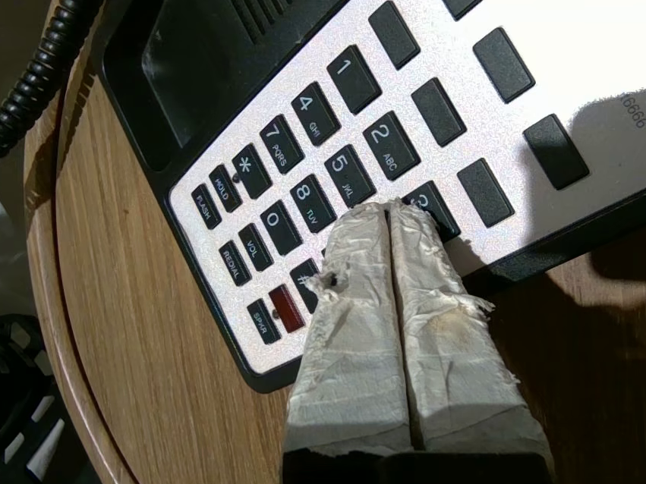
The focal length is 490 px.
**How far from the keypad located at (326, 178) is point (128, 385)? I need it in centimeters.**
It comes to 18.2 cm.

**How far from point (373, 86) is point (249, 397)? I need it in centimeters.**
It comes to 15.1 cm.

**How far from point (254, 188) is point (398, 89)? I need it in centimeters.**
It comes to 5.6 cm.

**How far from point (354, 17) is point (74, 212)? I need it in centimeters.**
It comes to 20.0 cm.

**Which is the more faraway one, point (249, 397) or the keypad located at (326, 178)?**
Probably point (249, 397).

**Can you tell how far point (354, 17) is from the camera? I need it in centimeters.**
About 12.1 cm from the camera.

